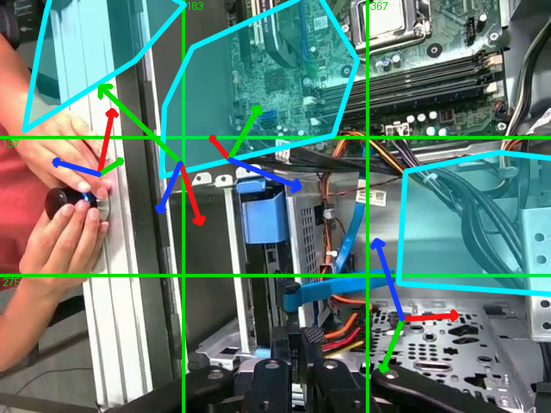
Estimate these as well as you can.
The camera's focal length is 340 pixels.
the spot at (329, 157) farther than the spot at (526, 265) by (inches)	4.5
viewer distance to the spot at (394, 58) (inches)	11.8
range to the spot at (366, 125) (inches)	12.3
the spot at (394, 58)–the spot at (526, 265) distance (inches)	8.5
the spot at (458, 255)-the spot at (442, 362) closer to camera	spot at (442, 362)
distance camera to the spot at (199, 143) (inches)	11.1
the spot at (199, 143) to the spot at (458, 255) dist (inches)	10.0
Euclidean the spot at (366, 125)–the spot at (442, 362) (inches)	7.9
